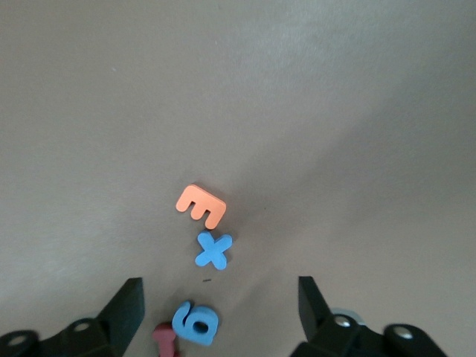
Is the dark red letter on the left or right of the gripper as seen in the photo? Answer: left
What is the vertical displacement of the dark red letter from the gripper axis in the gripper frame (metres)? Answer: down: 0.061 meters
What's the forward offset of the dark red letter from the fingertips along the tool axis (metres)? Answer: 0.037 meters
